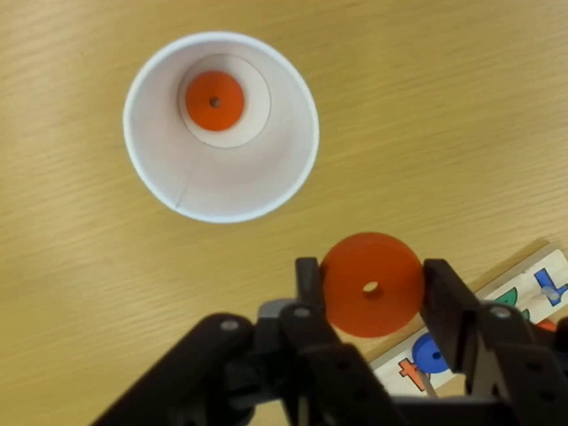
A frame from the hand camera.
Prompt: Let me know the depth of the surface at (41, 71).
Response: 30.8 centimeters

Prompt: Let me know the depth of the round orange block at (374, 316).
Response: 16.4 centimeters

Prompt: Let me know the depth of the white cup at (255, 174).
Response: 28.1 centimeters

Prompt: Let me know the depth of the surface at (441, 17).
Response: 31.8 centimeters

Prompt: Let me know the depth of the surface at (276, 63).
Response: 22.0 centimeters

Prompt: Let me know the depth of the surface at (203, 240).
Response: 36.2 centimeters

